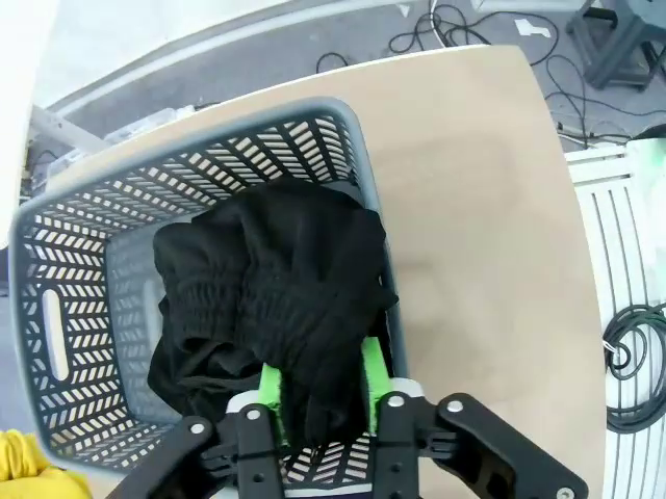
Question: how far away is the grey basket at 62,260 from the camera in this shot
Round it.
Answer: The depth is 12 inches.

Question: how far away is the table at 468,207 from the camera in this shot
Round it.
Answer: The depth is 12 inches.

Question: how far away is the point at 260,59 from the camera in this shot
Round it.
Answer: The depth is 53 inches.

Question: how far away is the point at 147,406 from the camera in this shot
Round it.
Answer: The depth is 13 inches.

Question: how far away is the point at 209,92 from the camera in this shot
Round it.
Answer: The depth is 54 inches.

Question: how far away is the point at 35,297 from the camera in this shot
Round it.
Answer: The depth is 10 inches.

